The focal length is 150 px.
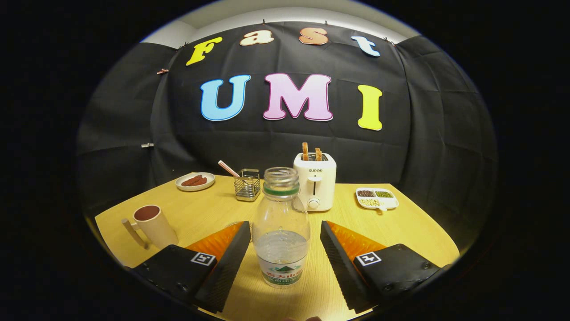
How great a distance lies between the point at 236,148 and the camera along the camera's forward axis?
2.413 ft

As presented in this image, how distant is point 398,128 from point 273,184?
0.883m

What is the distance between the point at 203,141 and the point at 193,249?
836mm

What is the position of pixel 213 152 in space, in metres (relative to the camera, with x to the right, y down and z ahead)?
(-0.425, -0.094, 0.760)

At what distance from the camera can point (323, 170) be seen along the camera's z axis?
0.376m

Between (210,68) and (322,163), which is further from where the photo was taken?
(210,68)

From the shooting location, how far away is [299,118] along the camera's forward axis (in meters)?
0.674

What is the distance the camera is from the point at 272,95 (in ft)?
2.136

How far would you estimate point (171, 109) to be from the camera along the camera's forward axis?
2.355 ft

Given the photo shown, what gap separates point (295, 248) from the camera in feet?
0.390

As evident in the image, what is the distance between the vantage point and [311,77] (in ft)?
2.017

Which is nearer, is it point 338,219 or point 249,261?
point 249,261

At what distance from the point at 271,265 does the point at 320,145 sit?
25.62 inches

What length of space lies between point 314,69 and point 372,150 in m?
0.584

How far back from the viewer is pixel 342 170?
72.6 centimetres

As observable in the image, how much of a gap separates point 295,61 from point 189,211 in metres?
0.923

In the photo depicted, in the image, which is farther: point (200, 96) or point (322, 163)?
point (200, 96)

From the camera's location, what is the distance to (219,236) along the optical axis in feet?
0.333

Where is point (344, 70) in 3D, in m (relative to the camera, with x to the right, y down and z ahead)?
(0.309, -0.602, 0.589)

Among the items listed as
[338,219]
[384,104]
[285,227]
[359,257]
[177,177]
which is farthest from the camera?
[177,177]

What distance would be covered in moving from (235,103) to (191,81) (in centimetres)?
45.9

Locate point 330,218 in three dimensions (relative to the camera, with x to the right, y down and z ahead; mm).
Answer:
(123, 172, 384)

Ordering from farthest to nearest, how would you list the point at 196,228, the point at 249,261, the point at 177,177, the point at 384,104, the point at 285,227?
the point at 177,177 > the point at 384,104 > the point at 196,228 > the point at 249,261 > the point at 285,227
